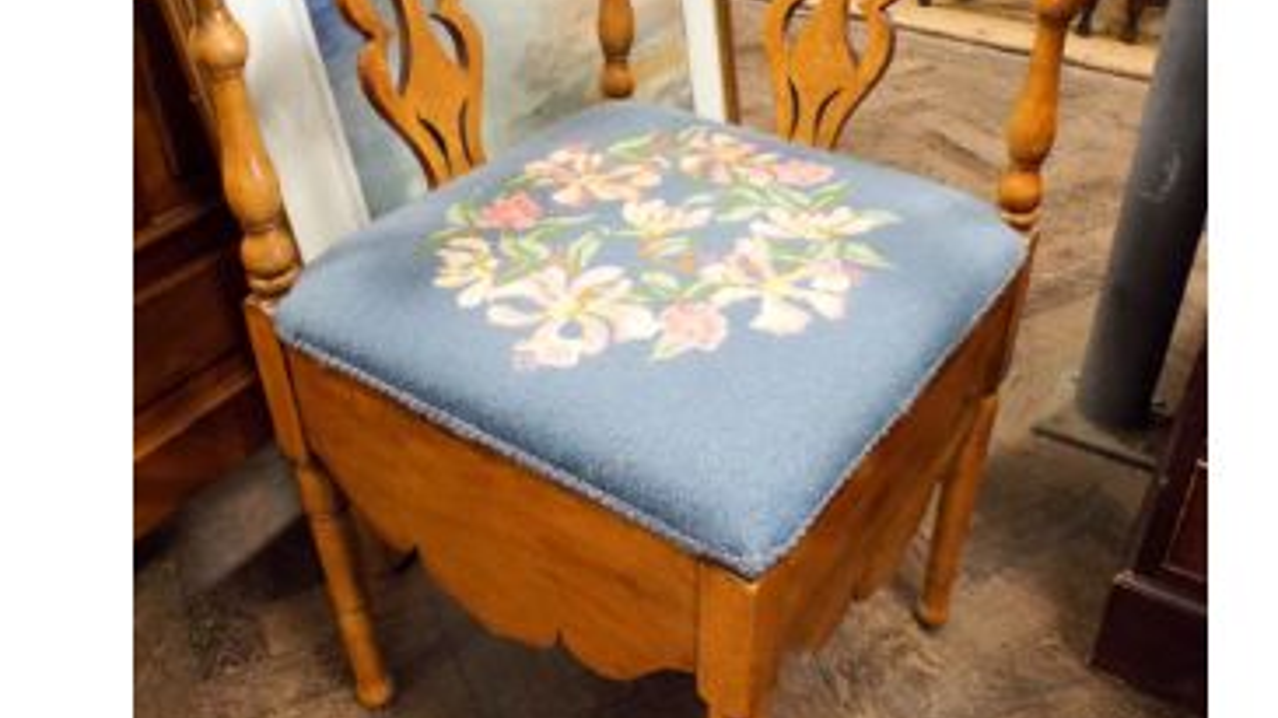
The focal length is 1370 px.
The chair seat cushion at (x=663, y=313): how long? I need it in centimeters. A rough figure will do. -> about 48 centimeters
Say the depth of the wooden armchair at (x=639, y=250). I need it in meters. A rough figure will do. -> about 0.99 meters
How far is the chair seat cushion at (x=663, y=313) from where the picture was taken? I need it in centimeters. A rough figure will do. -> about 92 centimeters
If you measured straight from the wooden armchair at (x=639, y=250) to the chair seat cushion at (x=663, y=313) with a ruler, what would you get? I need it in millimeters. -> about 82 millimeters
